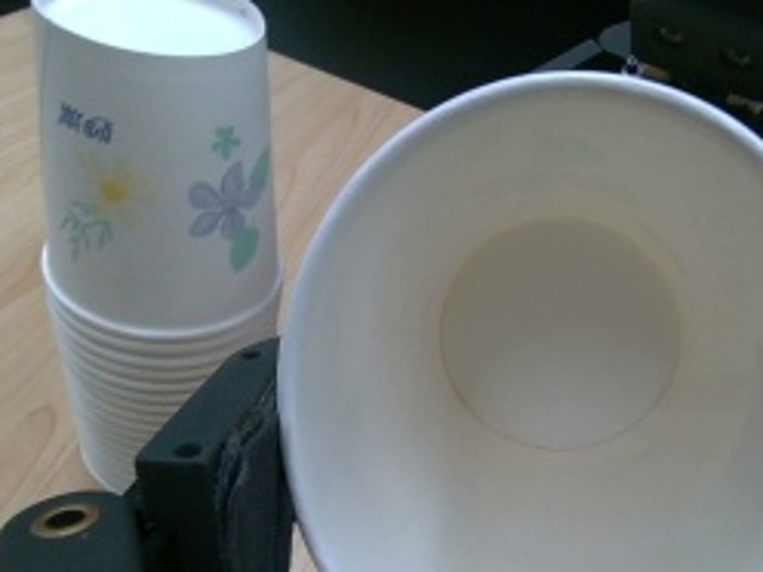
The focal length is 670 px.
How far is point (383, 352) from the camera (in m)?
0.100
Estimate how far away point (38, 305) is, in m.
0.310
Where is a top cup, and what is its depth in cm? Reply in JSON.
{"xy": [152, 69], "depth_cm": 15.1}
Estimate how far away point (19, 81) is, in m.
0.428
